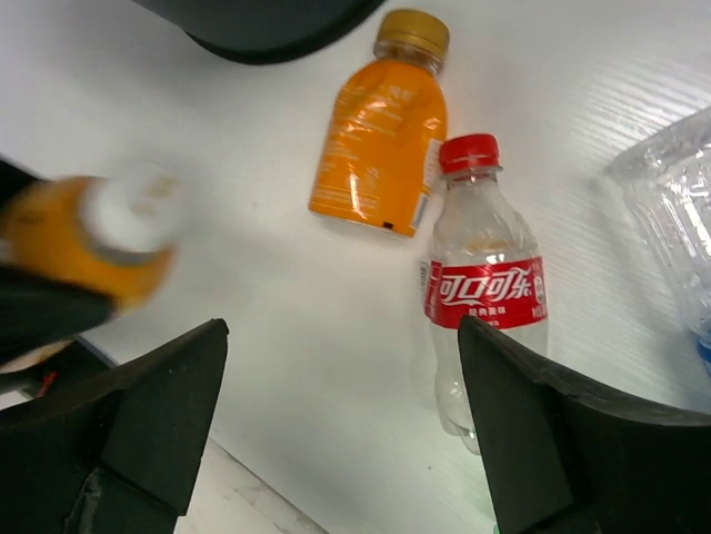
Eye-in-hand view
**To slide the white cap at pixel x=131, y=210 away from the orange bottle at pixel x=379, y=169, which way should I push it, right or left, from the camera's view?
Options: left | right**
left

**Which horizontal direction in the image must a gripper holding the white cap at pixel x=131, y=210 go to deliver it to the orange bottle at pixel x=379, y=169, left or right?
Options: right | left**
right

**Suppose the white cap at pixel x=131, y=210 and the orange bottle at pixel x=379, y=169 were shifted, keeping their distances from the camera, so it looked straight through both. Which would be at the back, the white cap at pixel x=131, y=210 or the orange bottle at pixel x=379, y=169?
Options: the white cap | the orange bottle**
the orange bottle

**Were both items moved onto the same ray from the camera without changing their distances, which would be the occluded one, the white cap at pixel x=131, y=210 or the orange bottle at pixel x=379, y=169?
Options: the white cap | the orange bottle**
the orange bottle

